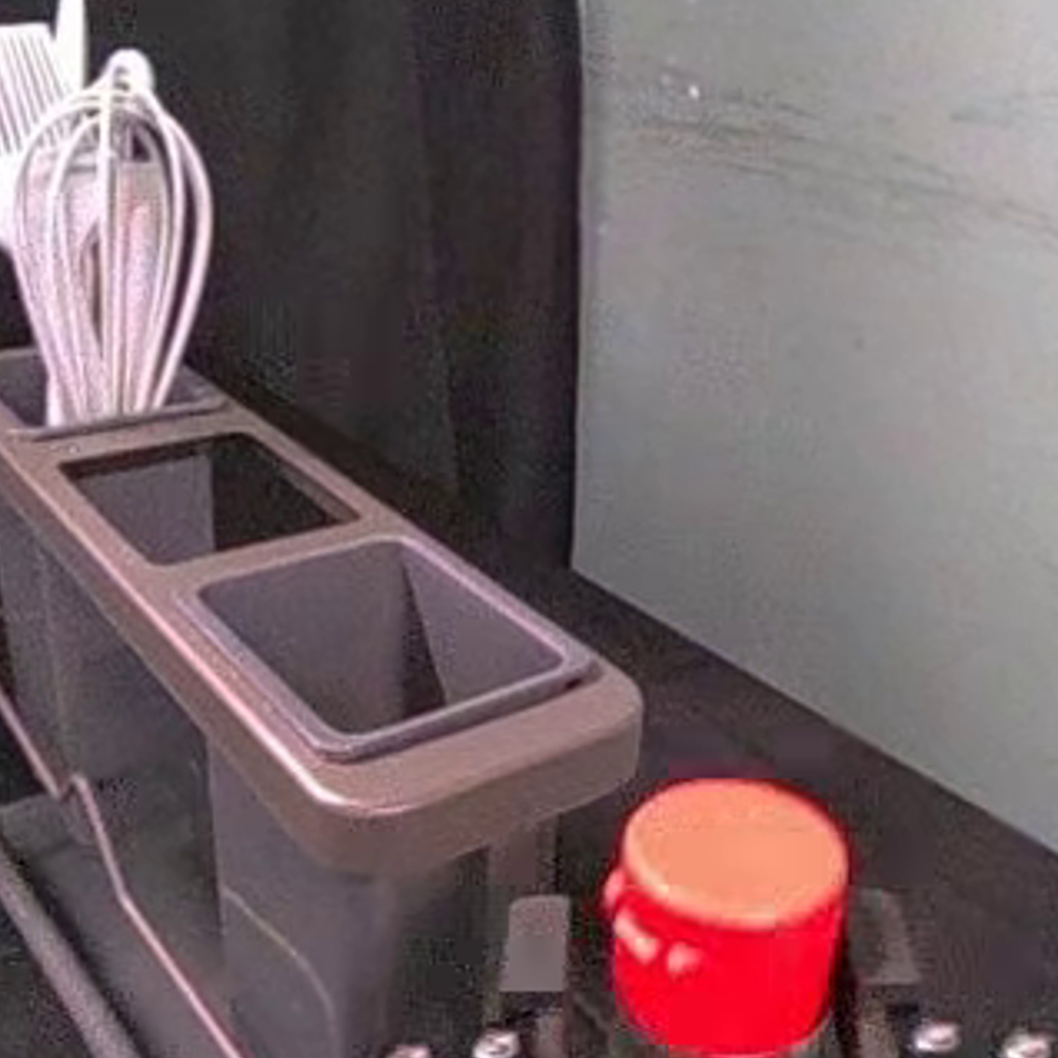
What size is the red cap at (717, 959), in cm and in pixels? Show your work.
Actual span ~ 3.5 cm
Edge pixels: (707, 1055), (737, 784)
Span in pixels = sqrt((737 - 707)**2 + (1055 - 784)**2) = 273 px
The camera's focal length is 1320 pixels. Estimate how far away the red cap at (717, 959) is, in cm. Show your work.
Depth = focal length * actual span / span in pixels = 1320 * 3.5 / 273 = 16.9 cm
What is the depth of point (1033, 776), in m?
0.80
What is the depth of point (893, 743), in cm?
87.8
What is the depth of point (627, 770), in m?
0.21
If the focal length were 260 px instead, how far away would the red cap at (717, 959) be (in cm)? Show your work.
Depth = focal length * actual span / span in pixels = 260 * 3.5 / 273 = 3.3 cm
